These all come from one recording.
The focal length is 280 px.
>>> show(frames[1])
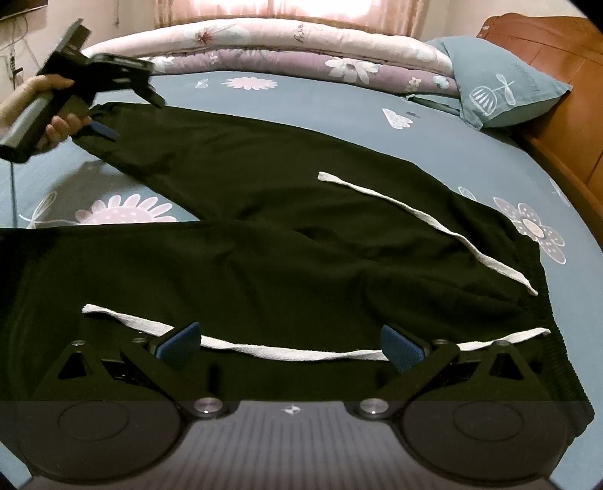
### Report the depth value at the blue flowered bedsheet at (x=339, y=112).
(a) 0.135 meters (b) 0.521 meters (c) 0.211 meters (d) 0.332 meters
(b) 0.521 meters

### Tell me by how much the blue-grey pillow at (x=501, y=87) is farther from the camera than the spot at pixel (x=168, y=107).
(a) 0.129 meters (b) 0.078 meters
(b) 0.078 meters

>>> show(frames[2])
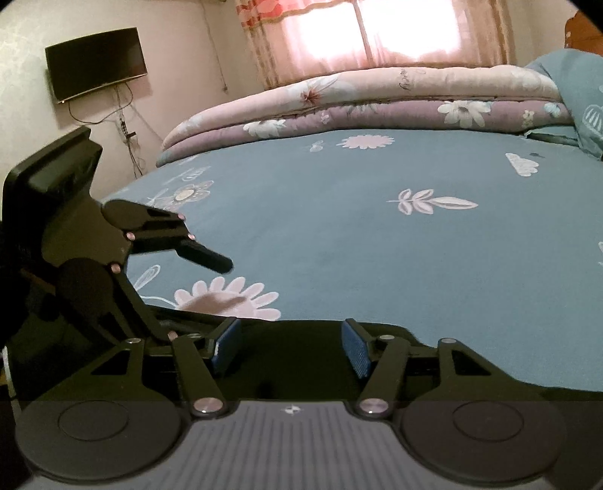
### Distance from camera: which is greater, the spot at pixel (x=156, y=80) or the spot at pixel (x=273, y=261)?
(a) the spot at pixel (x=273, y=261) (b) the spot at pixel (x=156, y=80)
(b) the spot at pixel (x=156, y=80)

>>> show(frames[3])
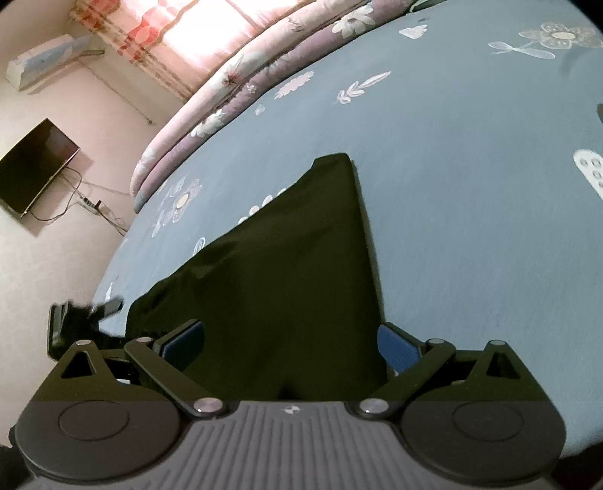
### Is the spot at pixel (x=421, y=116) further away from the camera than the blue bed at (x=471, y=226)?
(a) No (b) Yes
(b) Yes

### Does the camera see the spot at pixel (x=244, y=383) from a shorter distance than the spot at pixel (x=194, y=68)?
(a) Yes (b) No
(a) Yes

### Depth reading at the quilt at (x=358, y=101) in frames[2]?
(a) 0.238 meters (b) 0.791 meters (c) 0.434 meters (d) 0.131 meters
(b) 0.791 meters

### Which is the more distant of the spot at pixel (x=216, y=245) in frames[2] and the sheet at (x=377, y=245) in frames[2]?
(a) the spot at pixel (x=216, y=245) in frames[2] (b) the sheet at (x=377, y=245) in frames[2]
(a) the spot at pixel (x=216, y=245) in frames[2]

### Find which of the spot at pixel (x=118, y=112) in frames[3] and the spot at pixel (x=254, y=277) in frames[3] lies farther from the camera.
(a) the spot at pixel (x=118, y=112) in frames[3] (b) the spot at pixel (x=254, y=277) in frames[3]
(a) the spot at pixel (x=118, y=112) in frames[3]

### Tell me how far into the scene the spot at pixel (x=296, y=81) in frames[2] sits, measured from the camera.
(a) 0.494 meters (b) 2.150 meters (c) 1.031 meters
(b) 2.150 meters

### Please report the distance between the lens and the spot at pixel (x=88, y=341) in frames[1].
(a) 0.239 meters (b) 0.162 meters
(b) 0.162 meters

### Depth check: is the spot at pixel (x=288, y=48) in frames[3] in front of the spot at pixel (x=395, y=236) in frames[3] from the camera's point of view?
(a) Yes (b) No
(b) No

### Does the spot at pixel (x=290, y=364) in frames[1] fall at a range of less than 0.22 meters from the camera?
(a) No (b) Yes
(b) Yes

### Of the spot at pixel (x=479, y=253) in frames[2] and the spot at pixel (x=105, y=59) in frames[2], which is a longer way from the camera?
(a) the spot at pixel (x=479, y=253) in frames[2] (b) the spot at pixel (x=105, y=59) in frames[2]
(b) the spot at pixel (x=105, y=59) in frames[2]

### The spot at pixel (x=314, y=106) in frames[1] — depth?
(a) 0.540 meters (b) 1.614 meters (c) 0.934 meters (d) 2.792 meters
(a) 0.540 meters

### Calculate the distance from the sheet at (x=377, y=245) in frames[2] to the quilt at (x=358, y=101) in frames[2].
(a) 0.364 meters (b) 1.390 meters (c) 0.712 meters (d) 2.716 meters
(c) 0.712 meters

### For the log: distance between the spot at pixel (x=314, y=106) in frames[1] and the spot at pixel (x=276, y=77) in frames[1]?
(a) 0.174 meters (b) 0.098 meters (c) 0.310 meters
(c) 0.310 meters

